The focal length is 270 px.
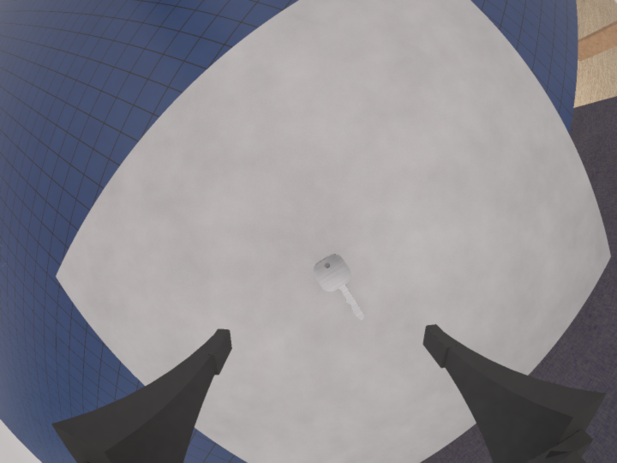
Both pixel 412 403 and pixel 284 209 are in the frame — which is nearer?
pixel 284 209

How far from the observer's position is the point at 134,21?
0.163 metres

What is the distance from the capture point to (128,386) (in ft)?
0.679

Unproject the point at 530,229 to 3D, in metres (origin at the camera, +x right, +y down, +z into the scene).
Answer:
(0.201, -0.002, 0.187)

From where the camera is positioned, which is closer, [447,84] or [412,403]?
[447,84]

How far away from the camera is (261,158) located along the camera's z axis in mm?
180

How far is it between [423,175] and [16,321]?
52.3 cm

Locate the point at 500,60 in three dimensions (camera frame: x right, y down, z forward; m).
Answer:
(0.177, -0.158, 0.168)

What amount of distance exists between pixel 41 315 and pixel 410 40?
47.8 cm

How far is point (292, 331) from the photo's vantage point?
0.196m

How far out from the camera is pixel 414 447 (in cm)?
21.6

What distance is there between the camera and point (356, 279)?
0.191m

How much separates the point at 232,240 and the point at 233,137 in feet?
0.241

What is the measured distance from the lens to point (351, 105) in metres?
0.176

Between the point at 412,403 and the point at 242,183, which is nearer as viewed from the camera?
the point at 242,183

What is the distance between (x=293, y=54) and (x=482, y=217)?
193 millimetres

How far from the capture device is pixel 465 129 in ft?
0.582
